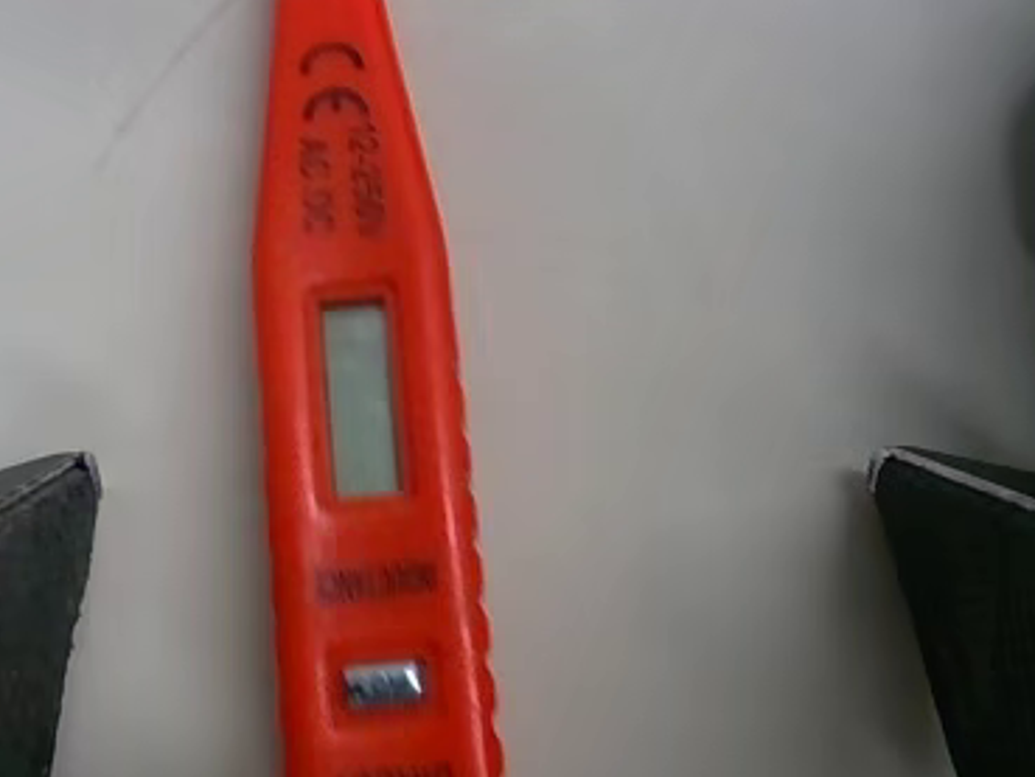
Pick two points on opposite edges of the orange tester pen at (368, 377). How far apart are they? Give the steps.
Actual size ≈ 1.7 cm
Opposite edges: (261, 387), (457, 369)
Size in the image = sqrt((457 - 261)^2 + (387 - 369)^2) = 197 px
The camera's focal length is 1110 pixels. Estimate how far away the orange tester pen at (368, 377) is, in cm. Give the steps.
Depth = focal length * actual size / size in the image = 1110 * 1.7 / 197 = 9.6 cm
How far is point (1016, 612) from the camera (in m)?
0.08
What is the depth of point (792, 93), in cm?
11.2
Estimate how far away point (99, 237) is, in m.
0.11
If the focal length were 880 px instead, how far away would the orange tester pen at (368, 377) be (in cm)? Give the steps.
Depth = focal length * actual size / size in the image = 880 * 1.7 / 197 = 7.6 cm
